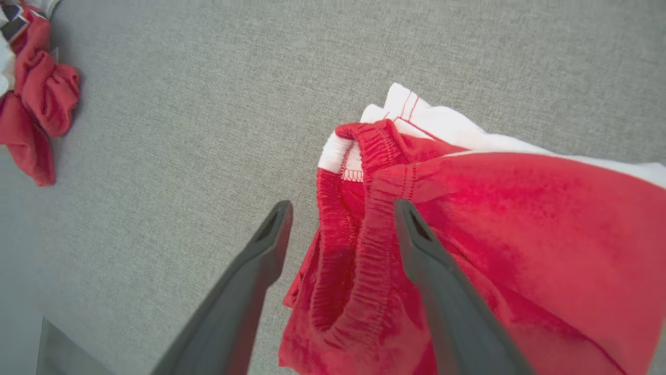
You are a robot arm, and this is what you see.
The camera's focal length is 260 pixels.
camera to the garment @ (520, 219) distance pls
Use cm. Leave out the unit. 11.5
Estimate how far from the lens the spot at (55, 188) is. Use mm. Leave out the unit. 232
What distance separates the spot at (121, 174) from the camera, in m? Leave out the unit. 0.209
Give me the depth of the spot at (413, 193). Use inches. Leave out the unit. 4.8
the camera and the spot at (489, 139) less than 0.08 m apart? no
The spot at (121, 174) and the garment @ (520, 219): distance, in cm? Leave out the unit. 27.8
